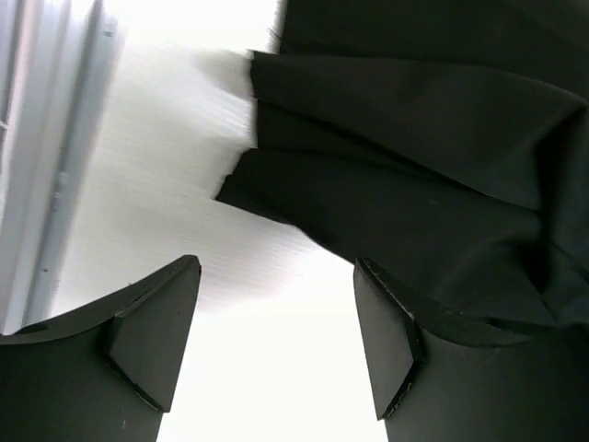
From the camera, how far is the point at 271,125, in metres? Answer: I'd say 0.172 m.
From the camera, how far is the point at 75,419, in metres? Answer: I'd say 0.070 m.
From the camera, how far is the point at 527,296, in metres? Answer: I'd say 0.230 m.
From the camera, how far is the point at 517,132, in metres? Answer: I'd say 0.183 m.
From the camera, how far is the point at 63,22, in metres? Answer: I'd say 0.142 m.
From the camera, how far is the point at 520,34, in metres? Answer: I'd say 0.167 m.
